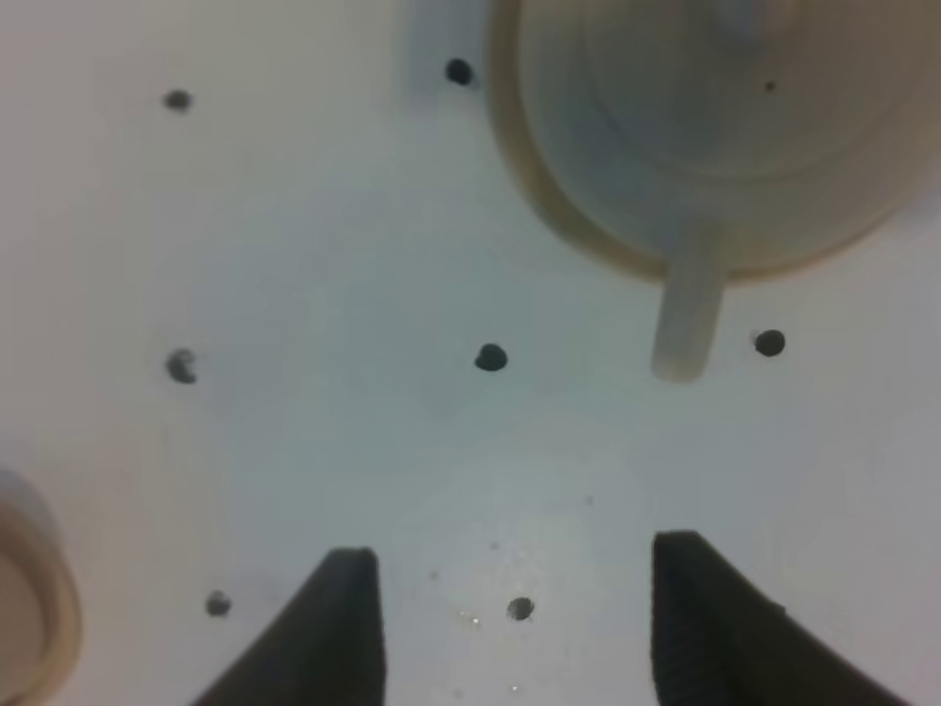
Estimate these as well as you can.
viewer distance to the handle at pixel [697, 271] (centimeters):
16.4
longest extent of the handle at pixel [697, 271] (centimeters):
3.0
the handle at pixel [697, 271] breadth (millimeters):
11
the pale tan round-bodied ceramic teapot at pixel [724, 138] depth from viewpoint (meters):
0.154
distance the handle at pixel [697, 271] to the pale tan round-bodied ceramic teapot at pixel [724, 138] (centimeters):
2.4
